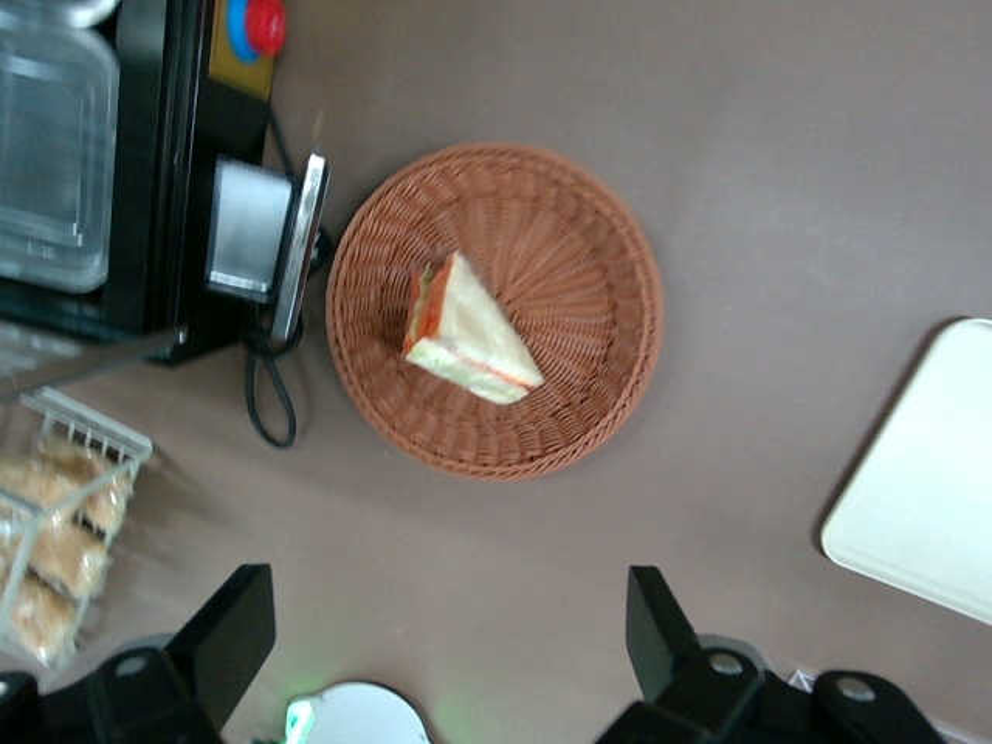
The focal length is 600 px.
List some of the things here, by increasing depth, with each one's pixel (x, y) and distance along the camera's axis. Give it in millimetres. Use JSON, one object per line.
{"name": "black appliance", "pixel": [188, 103], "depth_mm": 429}
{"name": "clear plastic container", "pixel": [59, 82], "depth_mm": 444}
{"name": "sandwich", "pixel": [458, 332], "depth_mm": 462}
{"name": "brown wicker basket", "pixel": [568, 264], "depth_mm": 538}
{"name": "white cutting board", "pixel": [915, 513], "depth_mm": 582}
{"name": "wrapped bread roll", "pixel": [42, 484], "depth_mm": 583}
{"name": "wrapped bread roll", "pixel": [67, 555], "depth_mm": 609}
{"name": "white wire basket", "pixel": [41, 619], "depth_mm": 610}
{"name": "wrapped bread roll", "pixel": [44, 622], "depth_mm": 611}
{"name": "wrapped bread roll", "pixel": [104, 509], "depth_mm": 615}

